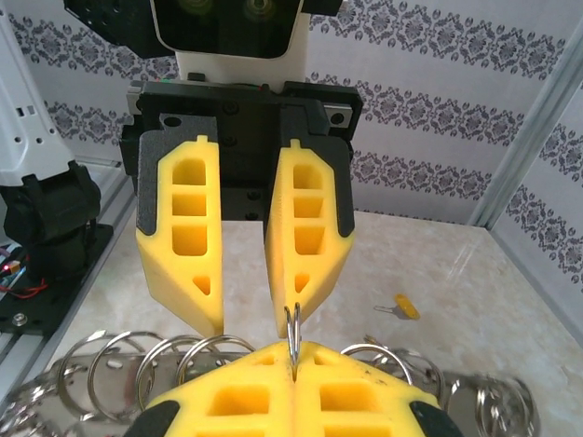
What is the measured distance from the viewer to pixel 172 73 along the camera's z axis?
0.64 meters

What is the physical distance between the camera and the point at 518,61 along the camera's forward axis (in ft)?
2.16

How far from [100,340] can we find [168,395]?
40.3cm

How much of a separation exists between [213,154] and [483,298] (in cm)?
59.8

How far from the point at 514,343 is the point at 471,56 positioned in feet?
1.61

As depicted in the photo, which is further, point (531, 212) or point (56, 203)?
point (531, 212)

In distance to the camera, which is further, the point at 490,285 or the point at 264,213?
the point at 490,285

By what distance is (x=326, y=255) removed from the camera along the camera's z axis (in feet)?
0.39

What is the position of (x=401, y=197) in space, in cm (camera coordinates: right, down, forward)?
(24.6, -4.8, 81.4)

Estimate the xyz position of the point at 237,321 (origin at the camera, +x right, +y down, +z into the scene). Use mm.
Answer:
(-68, 131, 462)

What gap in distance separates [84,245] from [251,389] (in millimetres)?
485

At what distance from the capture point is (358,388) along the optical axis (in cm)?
7.0

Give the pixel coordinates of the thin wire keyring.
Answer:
(292, 325)

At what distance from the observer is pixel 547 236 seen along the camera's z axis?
2.224 ft

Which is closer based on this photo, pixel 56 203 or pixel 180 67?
pixel 180 67

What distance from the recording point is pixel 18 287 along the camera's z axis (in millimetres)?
433

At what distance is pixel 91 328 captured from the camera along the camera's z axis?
41.5cm

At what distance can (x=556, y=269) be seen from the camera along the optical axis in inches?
25.46
